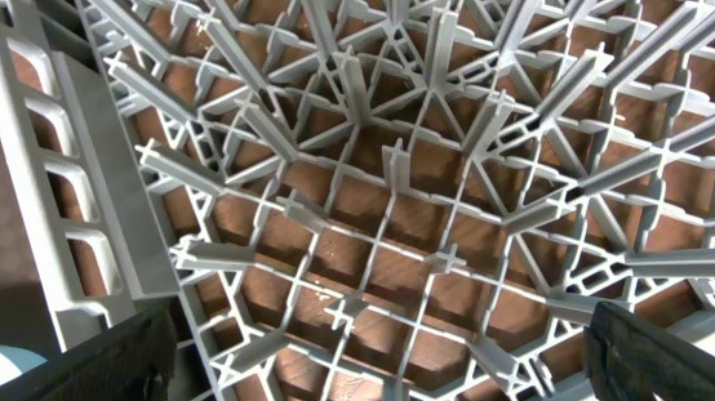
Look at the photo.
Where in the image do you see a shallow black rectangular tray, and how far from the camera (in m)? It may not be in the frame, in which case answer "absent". absent
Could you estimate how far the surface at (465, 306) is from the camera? 0.264 m
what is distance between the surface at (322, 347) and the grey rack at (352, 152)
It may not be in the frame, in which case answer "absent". 0.127 m
